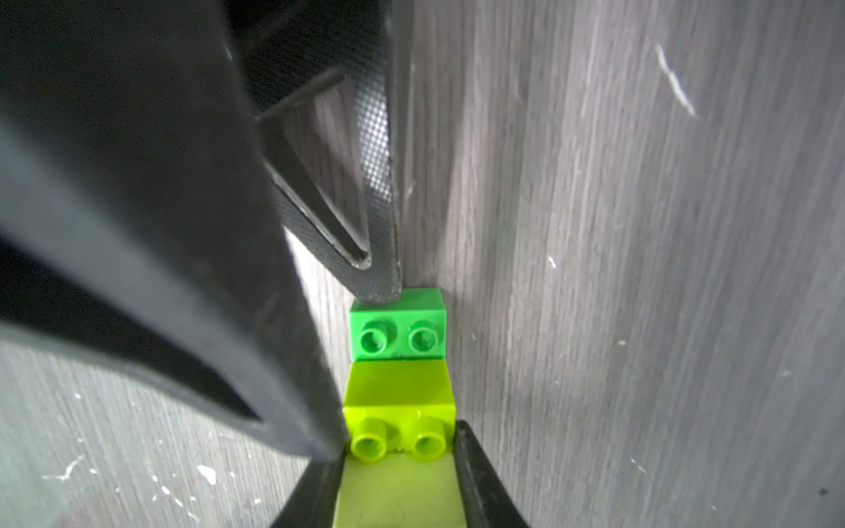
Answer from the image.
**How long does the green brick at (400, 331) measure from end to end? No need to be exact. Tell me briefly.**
Probably 31 millimetres.

